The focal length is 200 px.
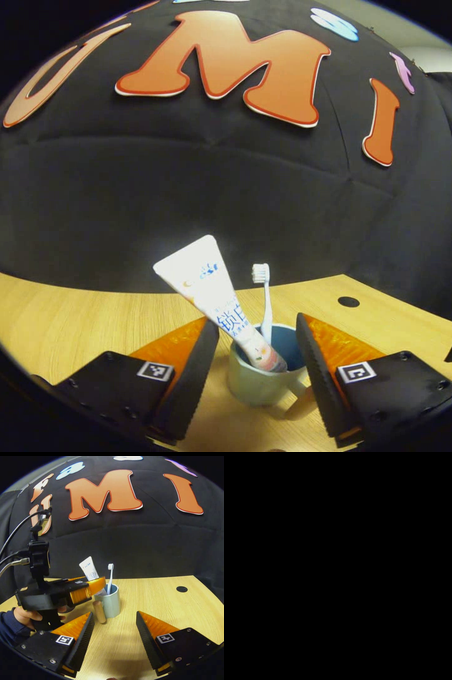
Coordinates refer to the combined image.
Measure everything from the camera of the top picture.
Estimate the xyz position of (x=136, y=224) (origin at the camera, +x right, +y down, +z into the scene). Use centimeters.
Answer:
(-14.2, -0.4, 29.7)

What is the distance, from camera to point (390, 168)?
410 millimetres

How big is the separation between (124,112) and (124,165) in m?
0.09

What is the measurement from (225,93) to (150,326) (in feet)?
1.43

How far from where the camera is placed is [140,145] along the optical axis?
253mm

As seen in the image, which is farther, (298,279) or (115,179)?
(298,279)

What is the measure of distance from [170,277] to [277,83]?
0.36 metres

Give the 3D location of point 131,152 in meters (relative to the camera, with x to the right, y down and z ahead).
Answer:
(-0.142, -0.120, 0.252)

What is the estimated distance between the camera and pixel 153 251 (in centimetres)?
32.4

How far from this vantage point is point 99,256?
0.962 ft

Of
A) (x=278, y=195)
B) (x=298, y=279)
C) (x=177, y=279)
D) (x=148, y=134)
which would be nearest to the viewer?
(x=177, y=279)

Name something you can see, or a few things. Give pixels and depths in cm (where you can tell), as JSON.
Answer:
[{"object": "pale blue cup", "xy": [254, 381], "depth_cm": 11.4}, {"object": "white toothpaste tube", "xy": [210, 292], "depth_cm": 9.6}, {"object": "white toothbrush", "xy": [267, 316]}]

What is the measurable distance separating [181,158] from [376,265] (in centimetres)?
74.6

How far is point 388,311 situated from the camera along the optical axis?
32.2 centimetres

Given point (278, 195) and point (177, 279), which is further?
point (278, 195)

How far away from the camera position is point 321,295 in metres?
0.42

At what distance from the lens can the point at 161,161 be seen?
0.27m

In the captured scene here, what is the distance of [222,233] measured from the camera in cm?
35.0
